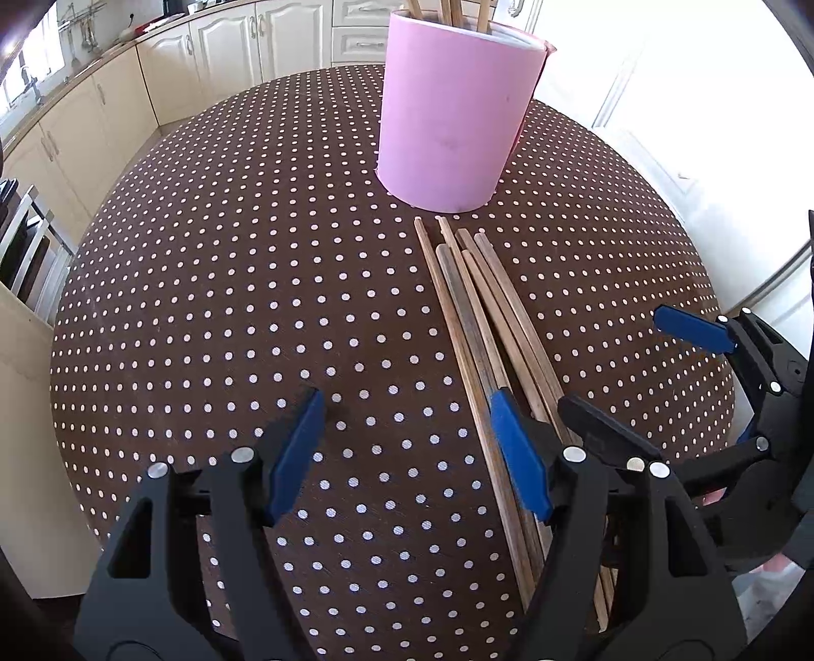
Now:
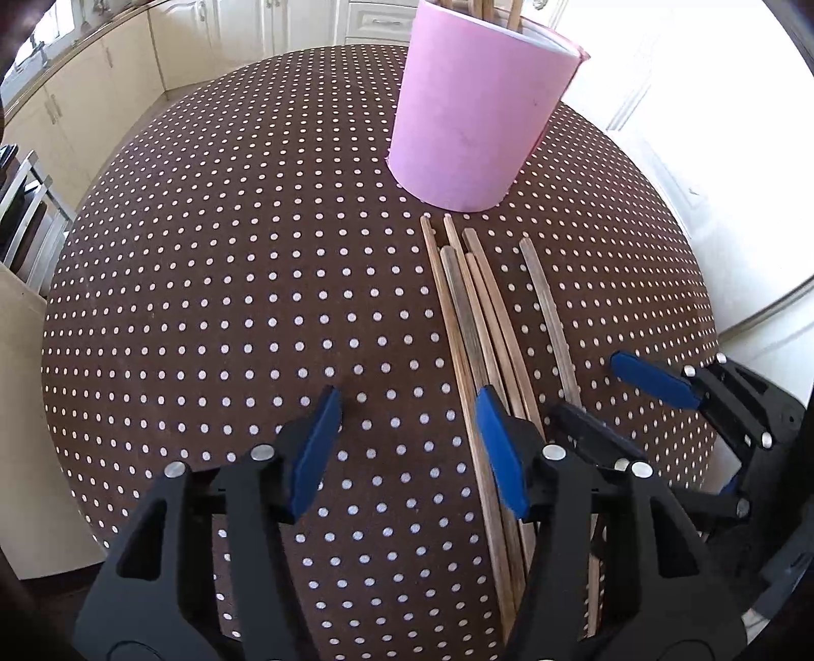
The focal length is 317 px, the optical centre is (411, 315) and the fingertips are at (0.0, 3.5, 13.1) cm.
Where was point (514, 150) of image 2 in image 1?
[495, 148]
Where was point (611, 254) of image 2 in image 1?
[604, 242]
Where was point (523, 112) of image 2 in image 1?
[498, 108]
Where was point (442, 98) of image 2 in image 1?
[422, 105]
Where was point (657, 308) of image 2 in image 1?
[656, 291]
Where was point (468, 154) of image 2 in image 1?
[452, 156]
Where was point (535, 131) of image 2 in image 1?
[513, 127]
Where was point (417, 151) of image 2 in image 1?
[403, 159]
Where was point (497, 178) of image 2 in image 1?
[483, 178]
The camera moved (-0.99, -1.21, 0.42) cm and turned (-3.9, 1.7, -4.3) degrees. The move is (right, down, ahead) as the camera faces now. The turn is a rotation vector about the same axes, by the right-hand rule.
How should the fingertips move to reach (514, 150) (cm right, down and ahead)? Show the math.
In image 1: (495, 148)
Lens distortion: large, but it mostly cancels out here
With the camera's turn undone = (495, 148) rotated by (3.9, -1.7, 4.3) degrees = (501, 128)
Shift in y = 128 - 150 = -22 px
Pixels from centre = 128 - 315 = -187 px
Depth = (focal length * move down - pixels from centre * move ahead) / shift = (317 * (-1.21) - (-187) * 0.42) / (-22) = (-383.57 - (-78.54)) / (-22) = -305.03 / (-22) = 13.9 cm
Right of the camera ~ 5.2 cm
Down from the camera ~ -8.4 cm
Offset = (right, down, depth) - fingertips = (5.2, -8.4, 13.9) - (0.0, 3.5, 13.1) = (5.2, -11.9, 0.8) cm
Would the fingertips close on that exact spot? no
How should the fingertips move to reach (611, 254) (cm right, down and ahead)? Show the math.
In image 1: (604, 242)
Lens distortion: large, but it mostly cancels out here
With the camera's turn undone = (604, 242) rotated by (3.9, -1.7, 4.3) degrees = (600, 235)
Shift in y = 235 - 254 = -19 px
Pixels from centre = 235 - 315 = -80 px
Depth = (focal length * move down - pixels from centre * move ahead) / shift = (317 * (-1.21) - (-80) * 0.42) / (-19) = (-383.57 - (-33.6)) / (-19) = -349.97 / (-19) = 18.4 cm
Right of the camera ~ 13.8 cm
Down from the camera ~ -4.2 cm
Offset = (right, down, depth) - fingertips = (13.8, -4.2, 18.4) - (0.0, 3.5, 13.1) = (13.8, -7.7, 5.3) cm
Would the fingertips close on that exact spot? no
